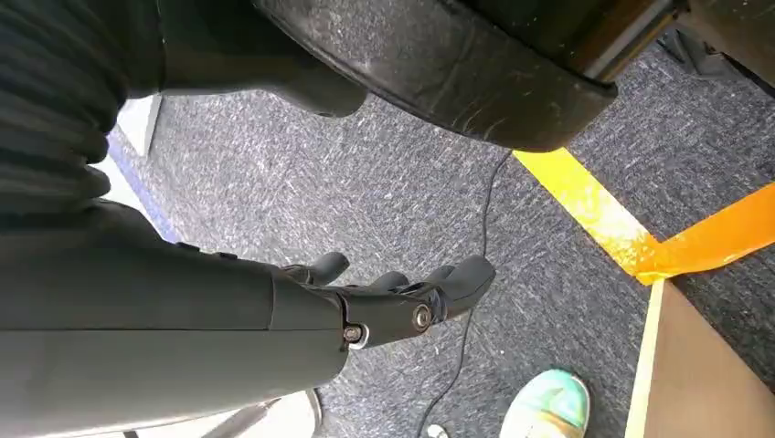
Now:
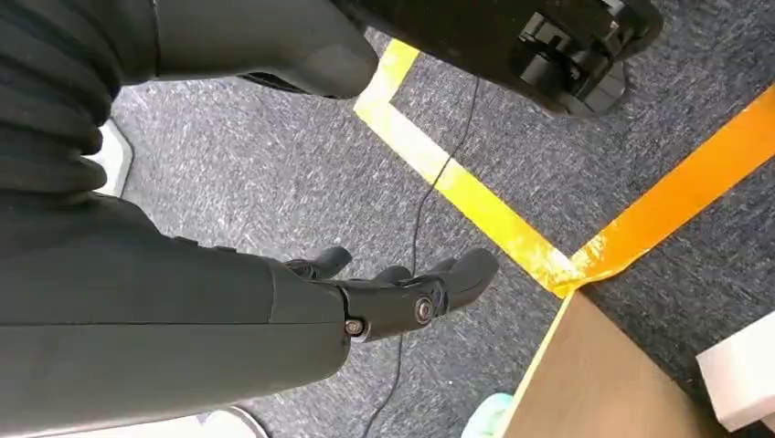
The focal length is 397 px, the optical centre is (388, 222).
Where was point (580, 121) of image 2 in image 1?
[709, 84]
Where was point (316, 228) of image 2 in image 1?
[365, 181]
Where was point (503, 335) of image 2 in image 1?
[568, 313]
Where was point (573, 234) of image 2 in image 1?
[672, 216]
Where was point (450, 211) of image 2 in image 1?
[522, 176]
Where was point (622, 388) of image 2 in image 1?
[726, 404]
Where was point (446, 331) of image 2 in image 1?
[504, 302]
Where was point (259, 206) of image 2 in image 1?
[301, 152]
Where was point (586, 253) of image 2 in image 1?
[685, 239]
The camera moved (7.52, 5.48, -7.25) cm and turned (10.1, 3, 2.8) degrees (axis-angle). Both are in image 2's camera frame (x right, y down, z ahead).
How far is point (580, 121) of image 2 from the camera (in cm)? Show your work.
Same point in image 1: (709, 84)
Lens distortion: small
Without the rotation = (709, 84) rotated by (-10.1, -3, -2.8) degrees = (658, 149)
Shift in x = 658 - 580 = 78 px
Pixels from centre = 658 - 388 = 270 px
Depth = (focal length · move right - pixels from centre · move ahead) / shift = (397 · 7.52 - 270 · (-7.25)) / 78 = (2985.44 - (-1957.5)) / 78 = 4942.94 / 78 = 63.4 cm
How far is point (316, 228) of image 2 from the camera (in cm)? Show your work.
Same point in image 1: (365, 181)
Lens distortion: small
Without the rotation = (365, 181) rotated by (-10.1, -3, -2.8) degrees = (344, 253)
Shift in x = 344 - 316 = 28 px
Pixels from centre = 344 - 388 = -44 px
Depth = (focal length · move right - pixels from centre · move ahead) / shift = (397 · 7.52 - (-44) · (-7.25)) / 28 = (2985.44 - 319) / 28 = 2666.44 / 28 = 95.2 cm
